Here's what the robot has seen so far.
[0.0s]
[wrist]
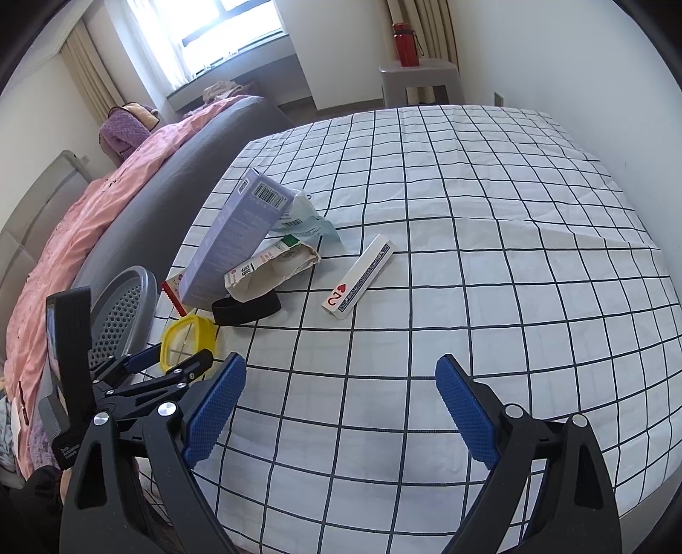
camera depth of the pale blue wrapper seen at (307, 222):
24 centimeters
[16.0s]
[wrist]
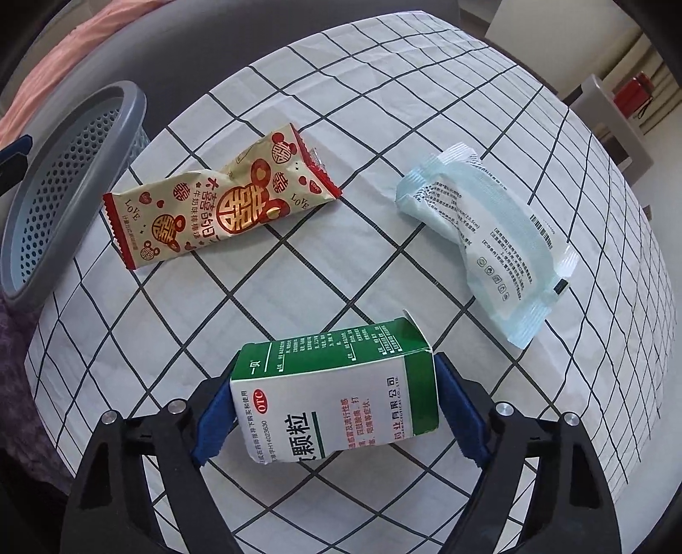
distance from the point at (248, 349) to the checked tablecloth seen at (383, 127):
15 centimeters
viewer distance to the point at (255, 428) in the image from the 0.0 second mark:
18 centimeters
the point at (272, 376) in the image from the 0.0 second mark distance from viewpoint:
20 centimeters
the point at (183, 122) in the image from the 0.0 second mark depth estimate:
80 centimeters
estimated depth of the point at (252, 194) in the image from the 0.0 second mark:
21 centimeters
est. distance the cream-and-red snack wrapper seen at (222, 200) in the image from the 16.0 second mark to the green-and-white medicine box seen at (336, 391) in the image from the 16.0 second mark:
11 centimeters
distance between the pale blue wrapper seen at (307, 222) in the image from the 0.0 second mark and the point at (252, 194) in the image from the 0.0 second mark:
6 centimeters
